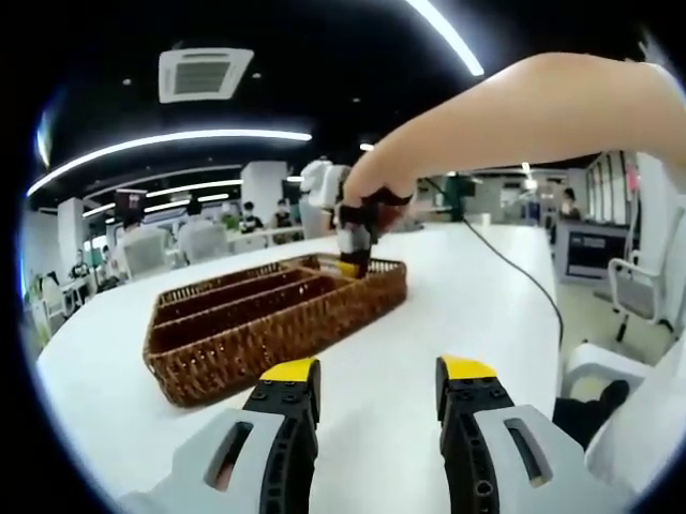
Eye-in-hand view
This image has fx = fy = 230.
**Question:** From where this photo was taken, how far away is the table @ (471,299)?
**Answer:** Approximately 30.1 cm

**Question:** Is the spot at pixel (229,164) nearer the camera than the spot at pixel (532,351), or is it the reverse?
**Answer:** The spot at pixel (532,351)

**Question:** What's the depth to the spot at pixel (455,349)?
**Answer:** Approximately 19.3 cm

**Question:** Where along the depth axis is the spot at pixel (481,326), counting from the camera?
**Answer:** Approximately 22.6 cm

**Question:** please estimate depth for the spot at pixel (531,197)
**Answer:** Approximately 338.4 cm

**Question:** Can you tell me which is farther away, the spot at pixel (221,381) or the spot at pixel (426,353)?
**Answer:** The spot at pixel (426,353)

